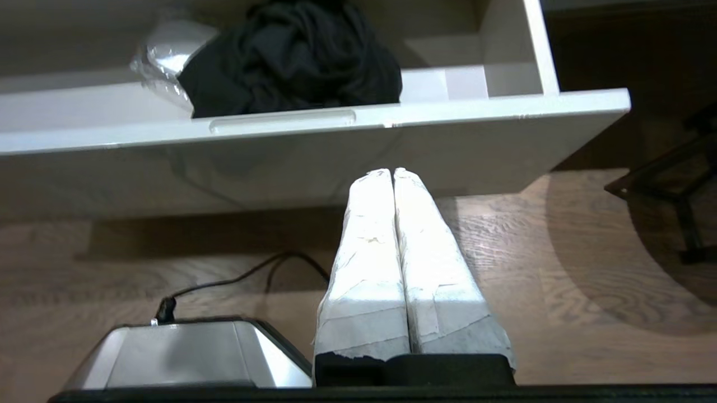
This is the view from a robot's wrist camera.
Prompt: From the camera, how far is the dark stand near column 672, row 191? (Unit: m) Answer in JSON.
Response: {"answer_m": 0.830}

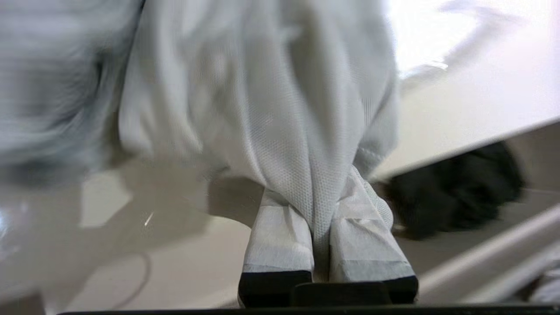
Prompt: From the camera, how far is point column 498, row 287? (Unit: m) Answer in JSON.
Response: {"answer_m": 0.416}

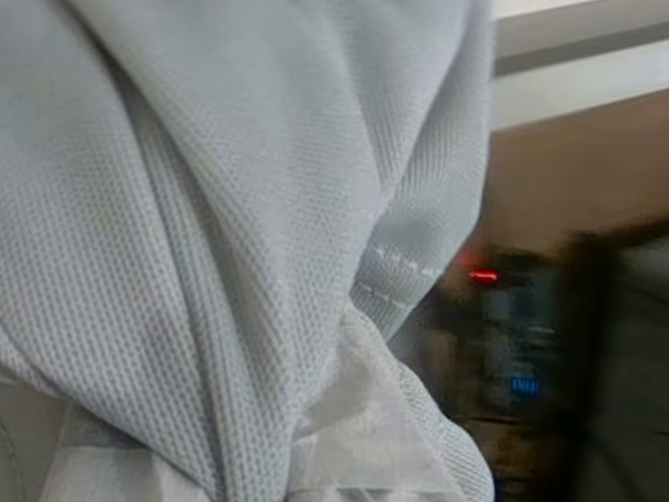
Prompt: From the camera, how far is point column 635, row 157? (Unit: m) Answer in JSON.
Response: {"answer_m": 1.375}

